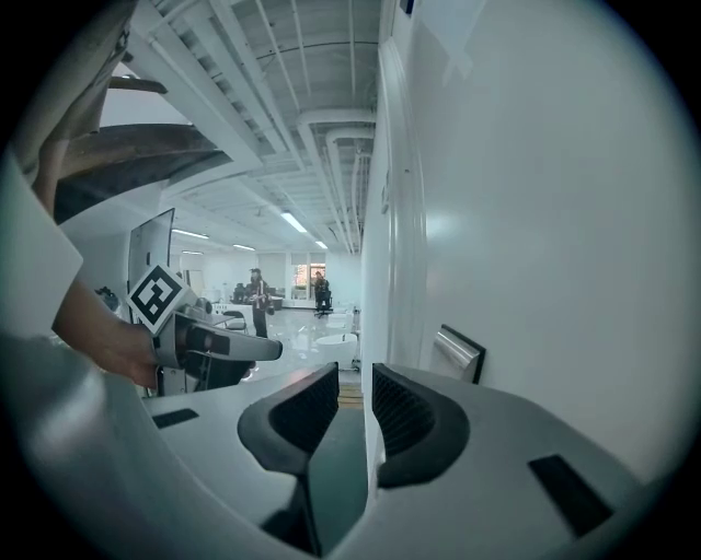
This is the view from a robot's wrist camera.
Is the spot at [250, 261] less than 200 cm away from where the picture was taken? no
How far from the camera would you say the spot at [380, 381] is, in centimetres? 9.1 cm
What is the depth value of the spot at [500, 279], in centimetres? 9.3 cm
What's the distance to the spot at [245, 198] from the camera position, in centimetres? 236.4 cm
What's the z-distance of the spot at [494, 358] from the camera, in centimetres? 9.1 cm
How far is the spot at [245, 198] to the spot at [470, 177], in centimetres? 328.7 cm
